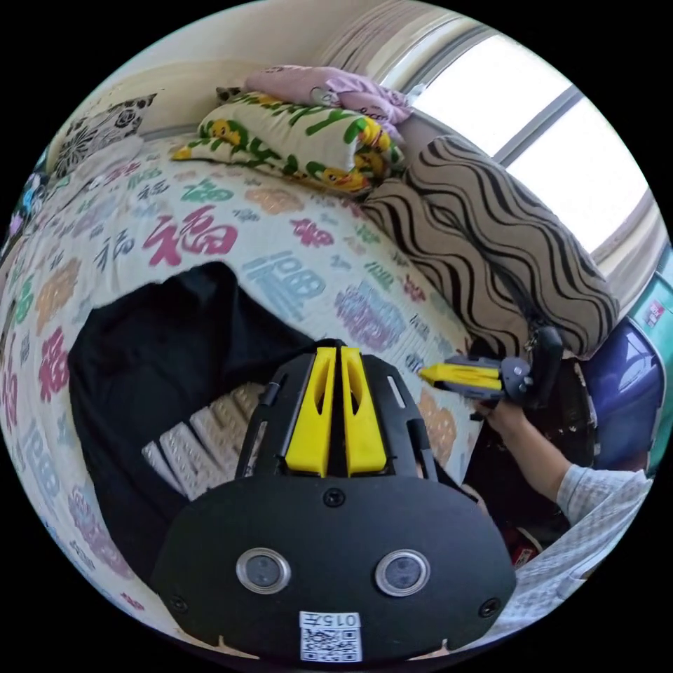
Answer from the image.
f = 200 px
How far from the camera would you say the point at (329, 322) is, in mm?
413 mm or so.
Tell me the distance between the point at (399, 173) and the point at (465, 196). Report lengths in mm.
I get 349 mm.
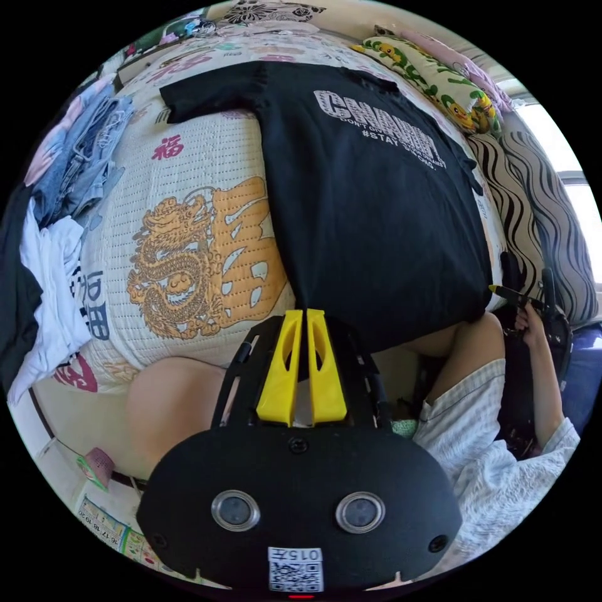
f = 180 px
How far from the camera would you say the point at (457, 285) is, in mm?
284 mm or so.
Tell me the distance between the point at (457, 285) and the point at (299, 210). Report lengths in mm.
I get 347 mm.
